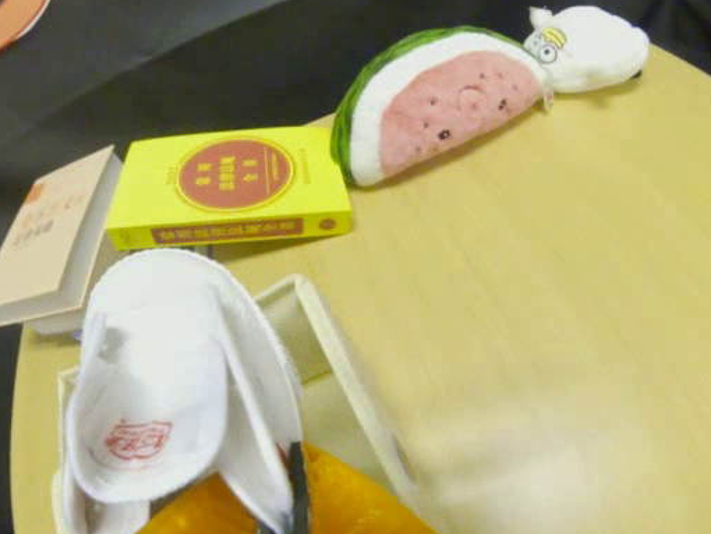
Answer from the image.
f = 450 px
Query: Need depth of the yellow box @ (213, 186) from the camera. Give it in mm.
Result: 475 mm
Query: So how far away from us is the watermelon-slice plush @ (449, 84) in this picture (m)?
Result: 0.44 m
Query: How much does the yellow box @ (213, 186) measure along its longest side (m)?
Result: 0.25 m
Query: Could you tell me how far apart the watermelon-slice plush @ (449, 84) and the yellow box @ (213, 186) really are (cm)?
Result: 29 cm
